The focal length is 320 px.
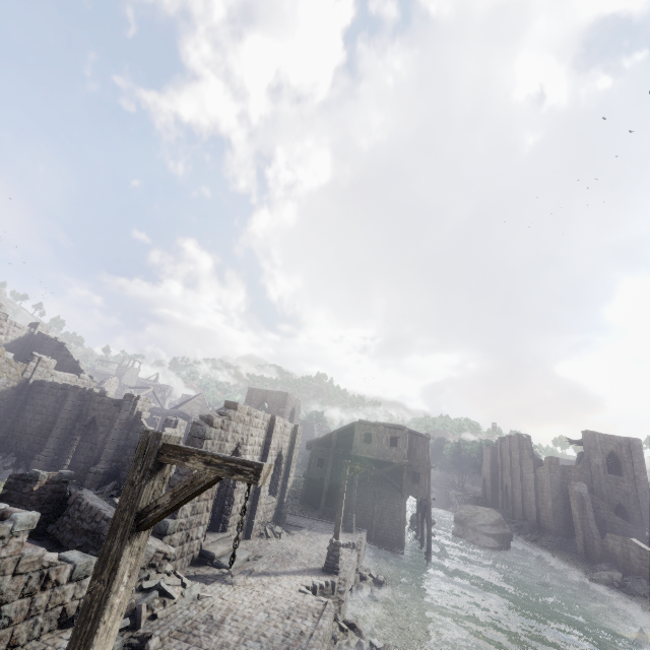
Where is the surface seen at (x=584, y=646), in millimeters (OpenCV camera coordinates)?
(13885, 17200, 17391)

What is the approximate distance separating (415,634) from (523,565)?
25.1 meters

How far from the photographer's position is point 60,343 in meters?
32.1

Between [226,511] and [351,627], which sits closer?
[351,627]

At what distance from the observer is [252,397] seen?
43.8 meters

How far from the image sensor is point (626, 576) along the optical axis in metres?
28.4

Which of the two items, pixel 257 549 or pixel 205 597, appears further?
pixel 257 549

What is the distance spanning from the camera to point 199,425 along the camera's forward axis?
13523 mm

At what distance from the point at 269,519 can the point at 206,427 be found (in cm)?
1145

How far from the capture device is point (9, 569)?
649 centimetres

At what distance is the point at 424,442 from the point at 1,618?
2986 cm

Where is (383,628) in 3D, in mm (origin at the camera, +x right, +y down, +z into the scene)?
(2607, 13533, 14508)

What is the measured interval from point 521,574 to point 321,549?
75.2 ft

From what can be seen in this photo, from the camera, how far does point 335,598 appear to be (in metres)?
13.6

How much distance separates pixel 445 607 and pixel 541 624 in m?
6.18

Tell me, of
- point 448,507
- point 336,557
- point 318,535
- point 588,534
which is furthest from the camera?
point 448,507

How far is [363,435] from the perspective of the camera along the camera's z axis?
30.2 metres

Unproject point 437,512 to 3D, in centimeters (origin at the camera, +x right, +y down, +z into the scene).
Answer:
(1916, 3200, 5550)

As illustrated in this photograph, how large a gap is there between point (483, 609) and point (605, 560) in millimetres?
21364

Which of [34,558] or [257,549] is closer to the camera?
[34,558]

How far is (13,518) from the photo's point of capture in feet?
21.5

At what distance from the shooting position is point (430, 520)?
93.8ft

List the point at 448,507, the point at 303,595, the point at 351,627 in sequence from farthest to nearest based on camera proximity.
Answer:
the point at 448,507 → the point at 351,627 → the point at 303,595
